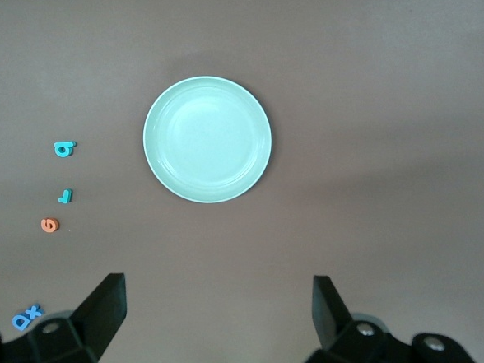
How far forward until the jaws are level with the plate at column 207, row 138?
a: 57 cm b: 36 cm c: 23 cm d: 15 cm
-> b: 36 cm
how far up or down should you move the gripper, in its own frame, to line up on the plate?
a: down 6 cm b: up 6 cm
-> b: up 6 cm
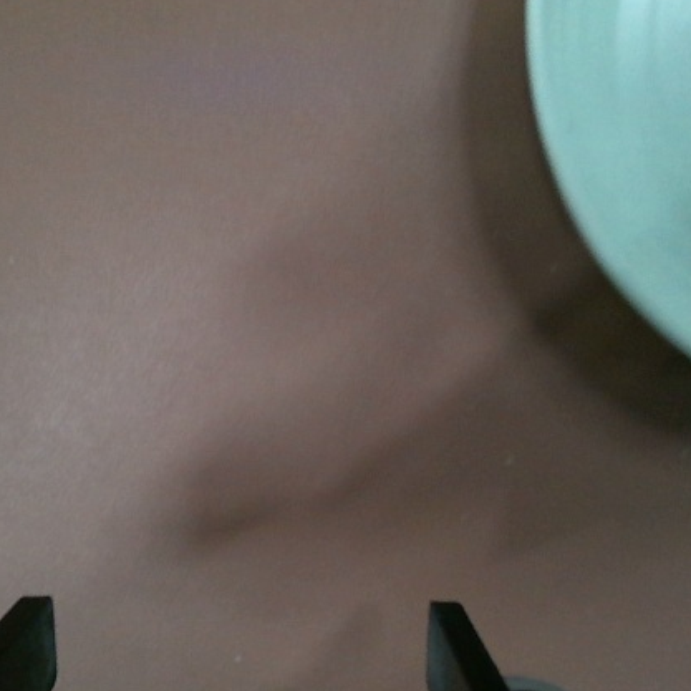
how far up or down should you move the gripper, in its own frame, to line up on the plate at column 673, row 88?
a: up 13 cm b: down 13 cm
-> a: up 13 cm
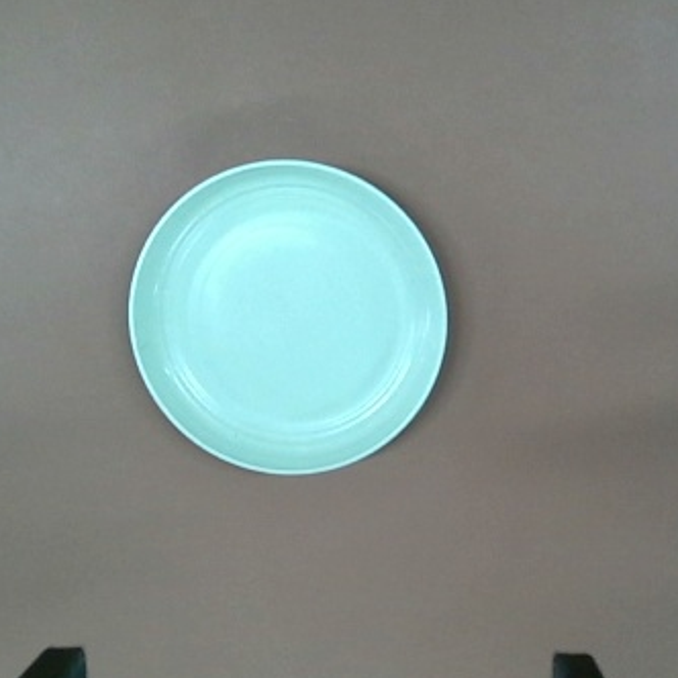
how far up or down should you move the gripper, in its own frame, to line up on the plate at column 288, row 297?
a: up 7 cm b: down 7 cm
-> a: up 7 cm
